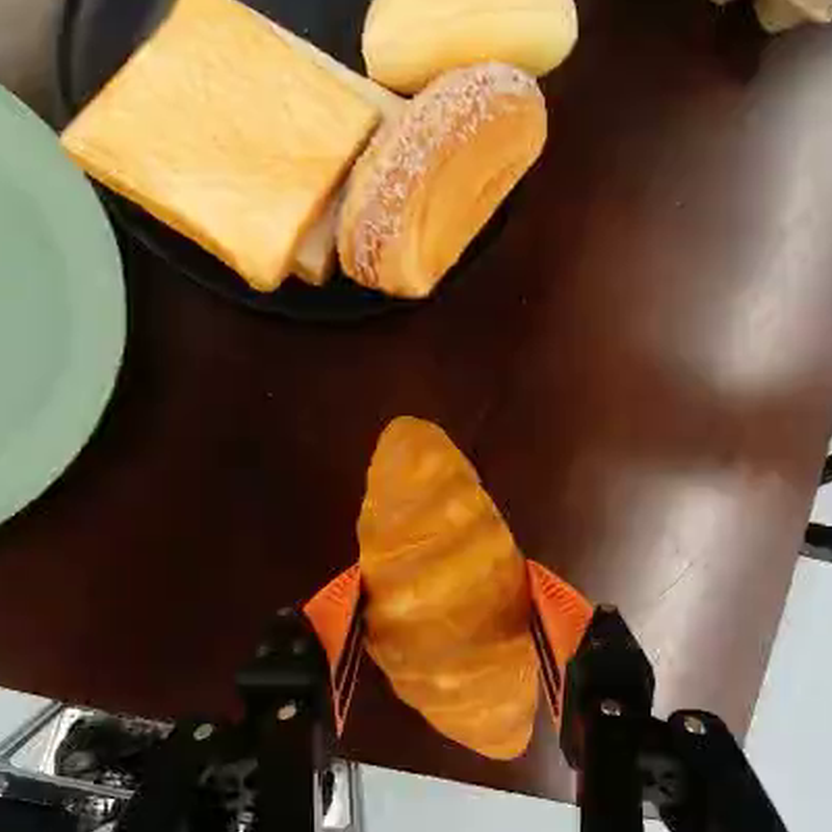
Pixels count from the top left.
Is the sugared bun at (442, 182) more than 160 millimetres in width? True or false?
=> false
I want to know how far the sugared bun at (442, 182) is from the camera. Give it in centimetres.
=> 23.5 centimetres
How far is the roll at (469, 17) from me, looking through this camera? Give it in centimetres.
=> 24.2 centimetres
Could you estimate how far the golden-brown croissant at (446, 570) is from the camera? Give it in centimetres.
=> 16.6 centimetres
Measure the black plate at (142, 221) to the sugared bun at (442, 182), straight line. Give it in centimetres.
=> 15.3 centimetres
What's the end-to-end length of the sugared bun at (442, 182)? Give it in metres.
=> 0.128 metres
